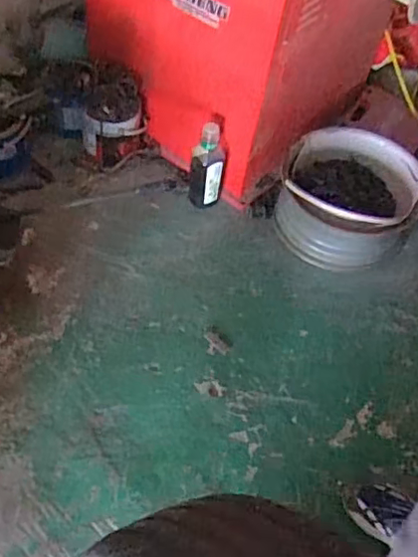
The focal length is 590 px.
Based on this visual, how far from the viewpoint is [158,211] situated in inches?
60.16

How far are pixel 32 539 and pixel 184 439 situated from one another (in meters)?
0.339

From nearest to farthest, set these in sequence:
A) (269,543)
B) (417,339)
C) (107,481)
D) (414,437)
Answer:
(269,543)
(107,481)
(414,437)
(417,339)

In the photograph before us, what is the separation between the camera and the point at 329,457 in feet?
3.953

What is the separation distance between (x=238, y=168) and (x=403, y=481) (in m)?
0.823

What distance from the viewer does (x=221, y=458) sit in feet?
3.848

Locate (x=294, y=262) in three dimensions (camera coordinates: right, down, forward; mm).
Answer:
(210, -40, 1482)

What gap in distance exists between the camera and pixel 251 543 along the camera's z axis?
0.561 meters

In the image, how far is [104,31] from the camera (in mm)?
1515

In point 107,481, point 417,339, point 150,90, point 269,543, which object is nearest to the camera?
point 269,543

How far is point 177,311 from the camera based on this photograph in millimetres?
1370

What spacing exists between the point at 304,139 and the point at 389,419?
73.2 centimetres

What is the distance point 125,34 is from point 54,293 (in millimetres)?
686

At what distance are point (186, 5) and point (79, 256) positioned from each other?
62.5cm

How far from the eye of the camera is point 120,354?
1288 mm

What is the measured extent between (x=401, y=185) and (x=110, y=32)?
0.843 metres

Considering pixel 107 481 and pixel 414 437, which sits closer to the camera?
pixel 107 481

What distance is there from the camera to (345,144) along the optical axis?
1.557m

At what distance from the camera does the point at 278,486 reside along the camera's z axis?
1156mm

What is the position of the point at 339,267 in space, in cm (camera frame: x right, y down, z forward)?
(31.9, -2.7, 146.5)

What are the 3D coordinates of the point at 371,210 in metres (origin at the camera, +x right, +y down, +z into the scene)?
(0.384, -0.160, 1.421)

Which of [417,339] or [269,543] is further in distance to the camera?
[417,339]
